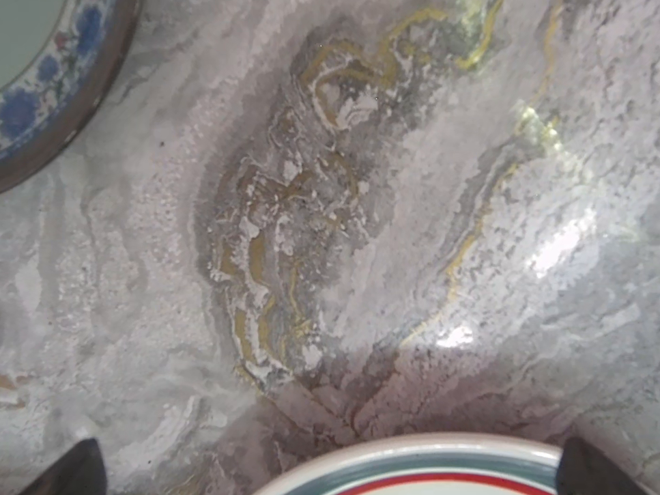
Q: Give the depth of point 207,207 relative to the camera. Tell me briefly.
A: Approximately 13.2 cm.
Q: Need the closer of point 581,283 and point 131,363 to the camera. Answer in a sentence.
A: Point 581,283 is the nearer one.
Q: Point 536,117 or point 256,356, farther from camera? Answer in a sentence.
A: I think point 256,356.
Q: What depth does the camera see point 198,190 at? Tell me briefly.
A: Looks like 13.0 cm.
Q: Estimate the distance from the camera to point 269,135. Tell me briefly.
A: Looks like 12.2 cm.
